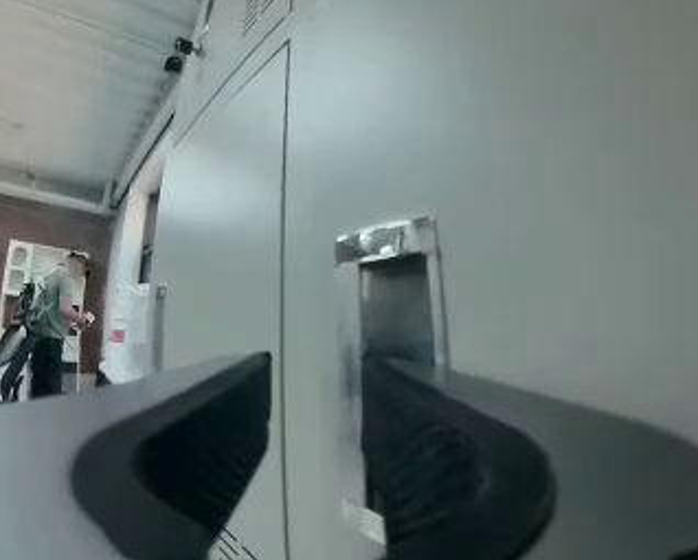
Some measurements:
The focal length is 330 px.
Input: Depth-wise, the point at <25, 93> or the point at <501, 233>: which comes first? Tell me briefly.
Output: Closer: the point at <501, 233>
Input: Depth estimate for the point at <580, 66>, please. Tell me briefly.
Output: Looks like 6.8 centimeters.
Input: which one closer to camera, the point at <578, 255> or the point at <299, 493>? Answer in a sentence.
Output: That would be the point at <578, 255>.
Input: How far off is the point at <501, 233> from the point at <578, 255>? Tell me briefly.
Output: About 2.1 centimeters.
